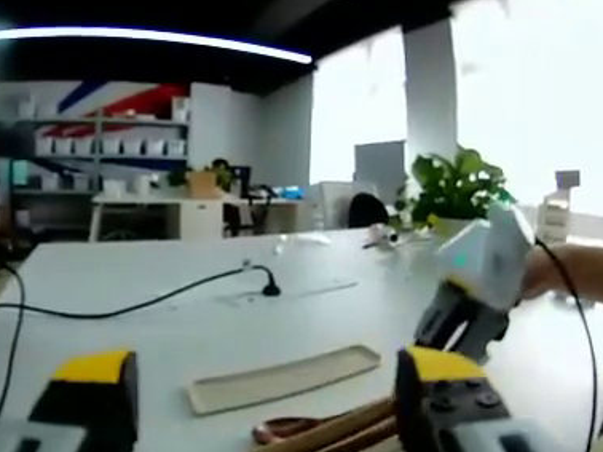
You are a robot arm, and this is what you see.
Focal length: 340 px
Query: Which object lies further away from the lens, the spot at x=190, y=302 or the spot at x=362, y=147?
Result: spot at x=362, y=147
Query: Find the distance between the spot at x=91, y=138 and the spot at x=254, y=200. I need it in cm. Round it. Just the number.
Result: 304
Query: How far from the camera would you say the spot at x=91, y=138 is, in cm? Round it. Just the number.
Result: 414
Query: What depth would a depth sensor at the camera report for the spot at x=254, y=200, in cm? Round it. Just the number.
Result: 313
Query: Guess how far the spot at x=495, y=352 is from the lens. I need it in cm. Round it. Just the number.
Result: 41
Query: Work out how far the spot at x=93, y=269 is from the camera's viewpoint. I need it in cm. Round it. Just the number.
Result: 66
